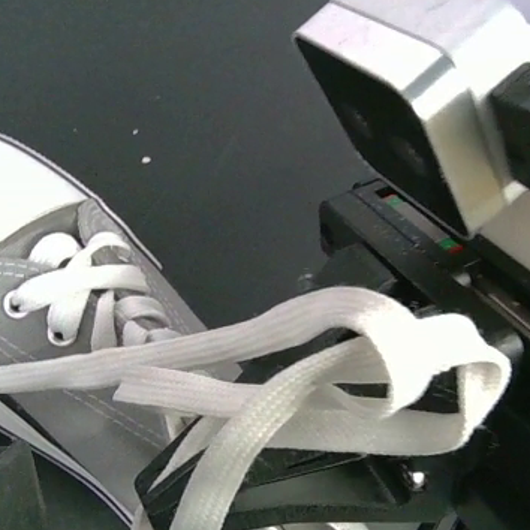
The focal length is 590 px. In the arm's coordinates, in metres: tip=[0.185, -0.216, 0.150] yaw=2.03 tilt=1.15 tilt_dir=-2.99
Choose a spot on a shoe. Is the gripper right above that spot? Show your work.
Shoe: at (30, 307)
Going straight down, the gripper lands at: (209, 518)
Error right in the picture ≈ -0.039 m
Error up in the picture ≈ 0.067 m
Picture right, in the arm's axes = (cos(yaw), sin(yaw)) = (cos(2.03), sin(2.03)) = (-0.443, 0.896)
Picture up, in the arm's axes = (-sin(yaw), cos(yaw)) = (-0.896, -0.443)
Move = error right × picture right + error up × picture up = -0.039 × (-0.443, 0.896) + 0.067 × (-0.896, -0.443) = (-0.043, -0.065) m
New position = tip + move = (0.185, -0.216) + (-0.043, -0.065) = (0.142, -0.281) m
Distance to move = √((-0.043)² + (-0.065)²) = 0.078 m
Lined up (within 0.02 m)? 0.078 ≥ 0.02, so no
